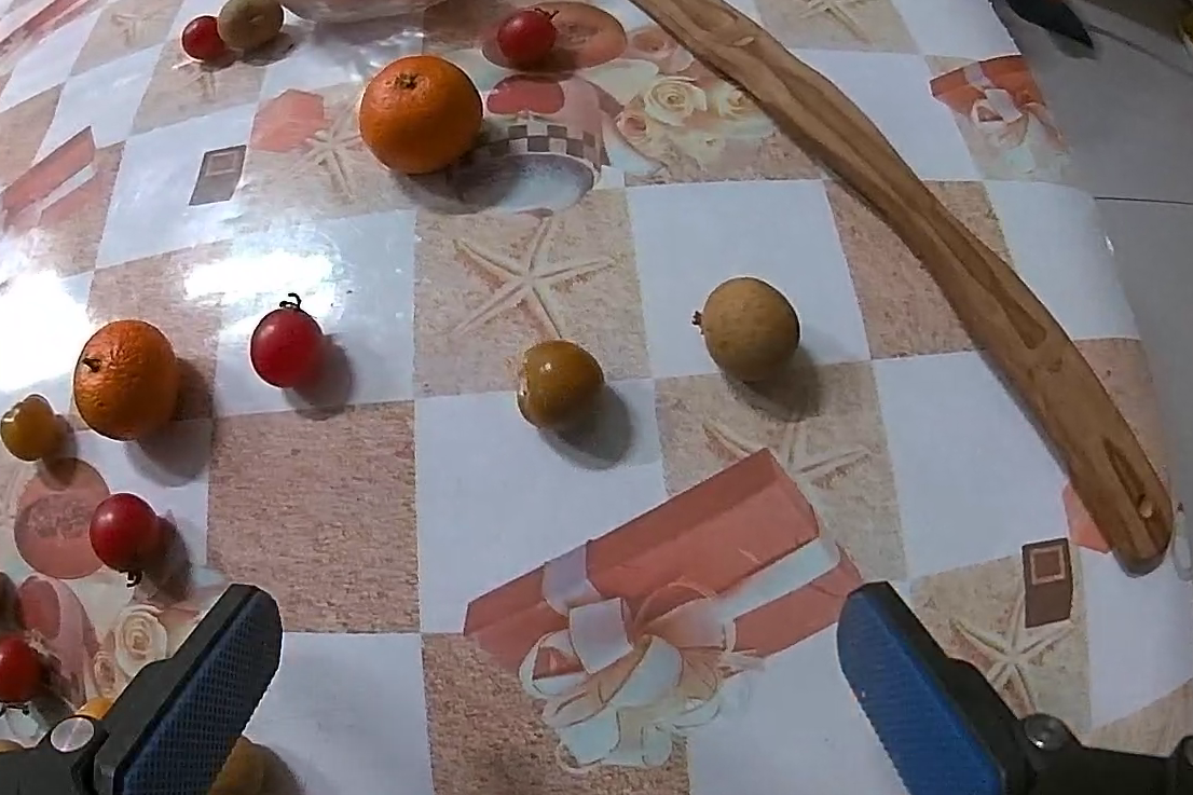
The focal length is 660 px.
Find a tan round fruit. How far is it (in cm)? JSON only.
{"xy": [749, 325], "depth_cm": 15.9}
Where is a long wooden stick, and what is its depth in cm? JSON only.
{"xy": [1121, 491], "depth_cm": 14.7}
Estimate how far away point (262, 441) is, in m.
0.180
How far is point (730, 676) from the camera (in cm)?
15.5
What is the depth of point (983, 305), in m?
0.168
